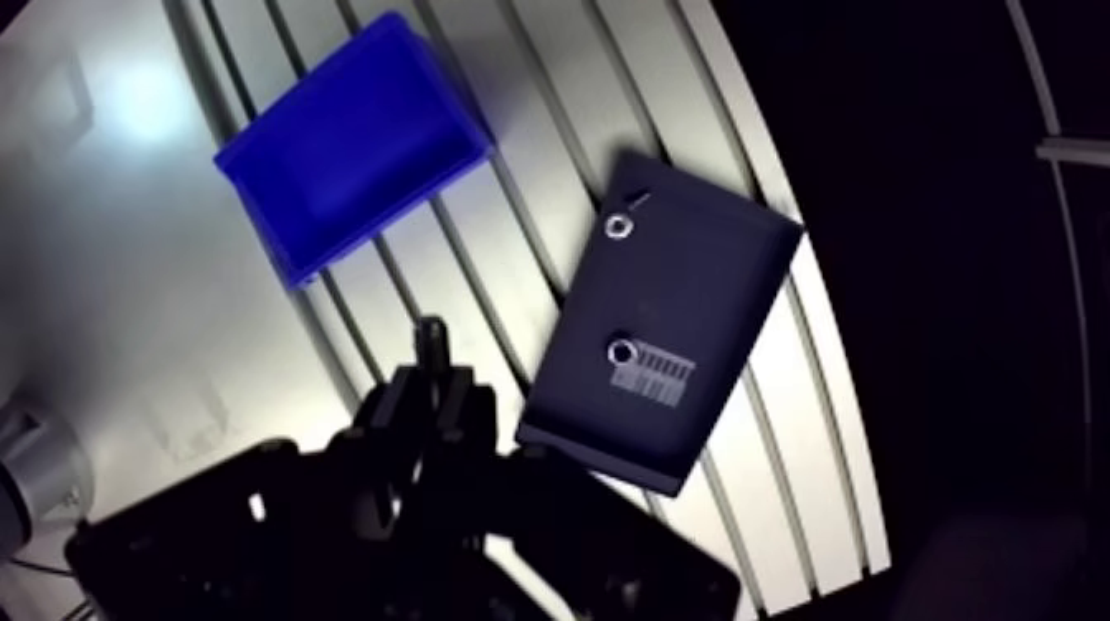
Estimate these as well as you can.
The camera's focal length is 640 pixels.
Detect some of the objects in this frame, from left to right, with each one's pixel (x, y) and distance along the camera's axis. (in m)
blue plastic bin: [375, 129], 0.406 m
metal nut: [618, 227], 0.408 m
metal nut: [620, 352], 0.427 m
black tray: [678, 276], 0.414 m

